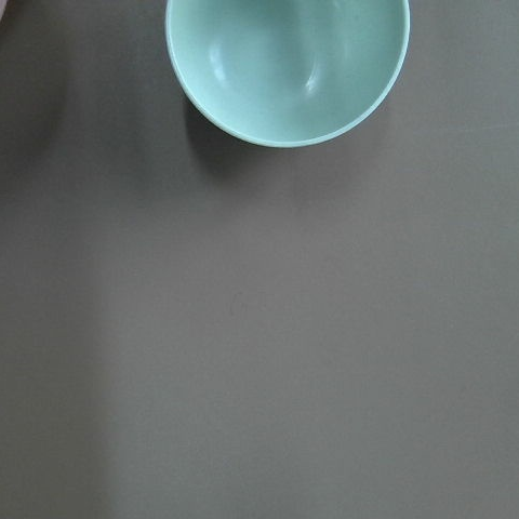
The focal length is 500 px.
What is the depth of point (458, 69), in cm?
33.8
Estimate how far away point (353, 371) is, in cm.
35.0
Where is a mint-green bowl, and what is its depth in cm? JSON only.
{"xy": [283, 72], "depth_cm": 33.0}
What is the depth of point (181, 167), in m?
0.34
